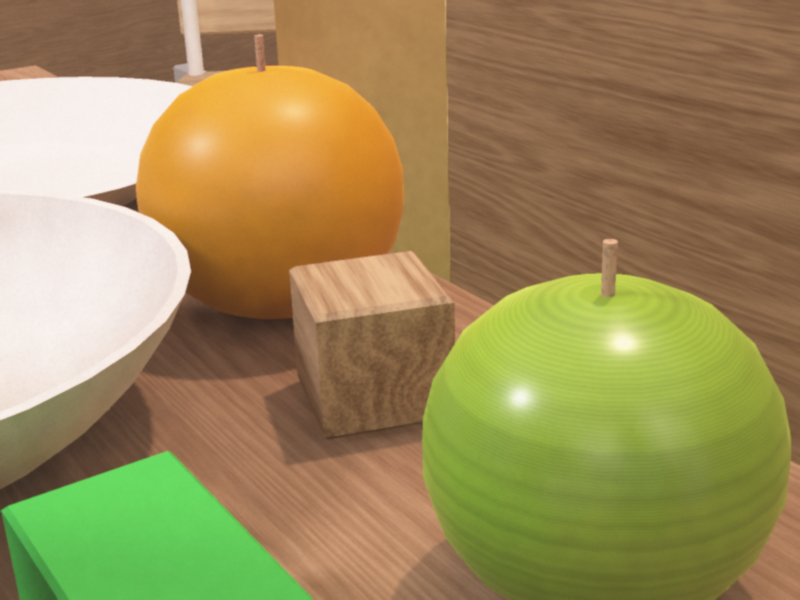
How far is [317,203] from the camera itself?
31.0cm

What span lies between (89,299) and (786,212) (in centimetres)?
45.7

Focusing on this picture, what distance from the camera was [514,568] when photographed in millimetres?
195

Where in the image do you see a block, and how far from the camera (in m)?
(369, 340), 0.274 m

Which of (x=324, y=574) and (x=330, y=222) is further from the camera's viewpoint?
(x=330, y=222)

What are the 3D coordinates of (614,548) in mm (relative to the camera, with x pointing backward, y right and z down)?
(-185, 35, 40)

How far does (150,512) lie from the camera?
0.653 ft

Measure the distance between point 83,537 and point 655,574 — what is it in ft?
0.31

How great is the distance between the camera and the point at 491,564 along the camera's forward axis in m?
0.20

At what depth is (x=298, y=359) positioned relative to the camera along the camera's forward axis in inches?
12.03

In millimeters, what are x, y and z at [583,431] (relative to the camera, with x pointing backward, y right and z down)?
(-185, 30, 21)

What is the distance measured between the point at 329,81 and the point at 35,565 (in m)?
0.18

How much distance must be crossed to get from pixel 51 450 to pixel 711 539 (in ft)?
0.45

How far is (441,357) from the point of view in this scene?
28.1cm

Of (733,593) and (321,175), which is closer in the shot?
(733,593)

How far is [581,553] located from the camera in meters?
0.19

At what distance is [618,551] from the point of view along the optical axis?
18.6 cm

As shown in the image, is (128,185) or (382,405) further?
(128,185)
